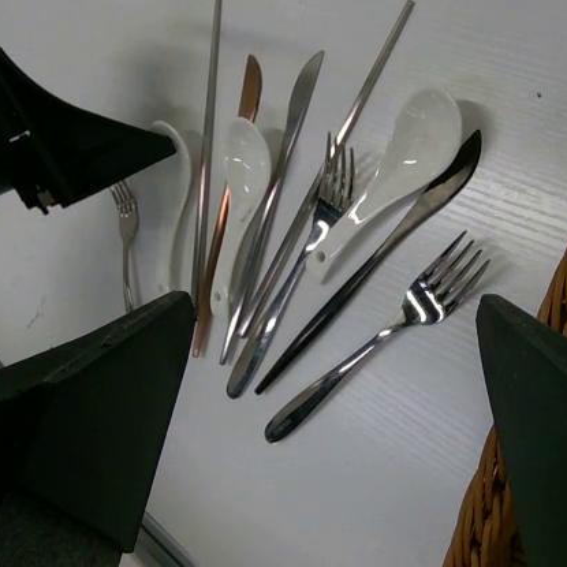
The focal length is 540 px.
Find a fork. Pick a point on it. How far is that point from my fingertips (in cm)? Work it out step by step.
Where the fingertips would meet: at (332, 304), depth ~ 14.9 cm
Fork: at (336, 176), depth ~ 32.4 cm
Ahead = object depth - fingertip depth = 32.4 - 14.9 = 17.5 cm
Right of the fingertips ~ -0.4 cm
Down from the fingertips ~ -5.4 cm
Total distance = sqrt(ahead**2 + right**2 + down**2) = sqrt(17.5**2 + (-0.4)**2 + (-5.4)**2) = 18.3 cm
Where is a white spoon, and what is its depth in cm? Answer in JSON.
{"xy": [428, 133], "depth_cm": 27.7}
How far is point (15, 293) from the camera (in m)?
0.51
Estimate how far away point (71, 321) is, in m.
0.46
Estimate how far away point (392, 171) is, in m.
0.30
